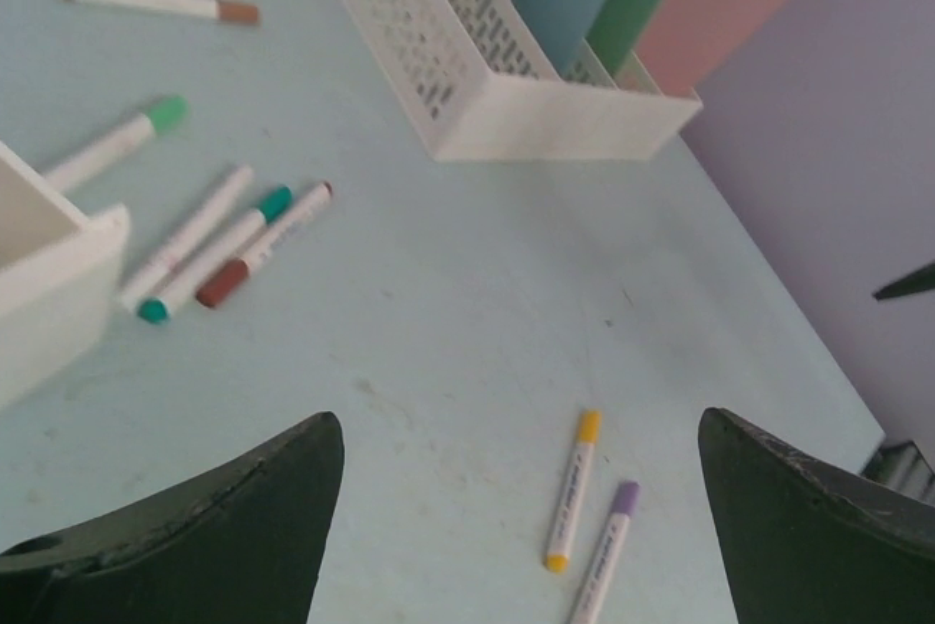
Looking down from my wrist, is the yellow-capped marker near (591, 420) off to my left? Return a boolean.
False

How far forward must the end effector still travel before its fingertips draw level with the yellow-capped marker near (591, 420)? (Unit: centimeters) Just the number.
15.8

